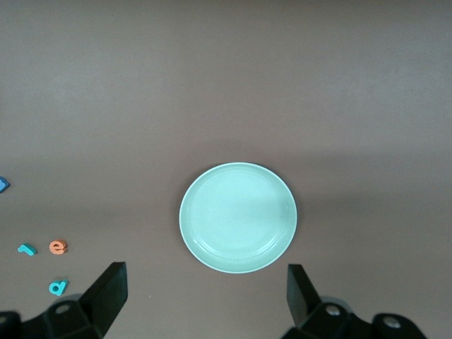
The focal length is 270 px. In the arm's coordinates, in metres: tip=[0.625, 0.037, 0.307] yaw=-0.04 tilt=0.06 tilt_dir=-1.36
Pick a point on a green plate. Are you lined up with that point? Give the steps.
Green plate: at (238, 217)
Going straight down, the gripper lands at: (217, 176)
Error right in the picture ≈ 0.036 m
Error up in the picture ≈ -0.076 m
Picture right, in the arm's axes = (cos(yaw), sin(yaw)) = (cos(-0.04), sin(-0.04)) = (0.999, -0.040)
Picture up, in the arm's axes = (-sin(yaw), cos(yaw)) = (0.040, 0.999)
Move = error right × picture right + error up × picture up = 0.036 × (0.999, -0.040) + (-0.076) × (0.040, 0.999) = (0.033, -0.077) m
Goal = tip + move = (0.625, 0.037) + (0.033, -0.077) = (0.658, -0.040) m
Length of the move = √(0.033² + (-0.077)²) = 0.084 m
Lined up (within 0.02 m)? 0.084 ≥ 0.02, so no
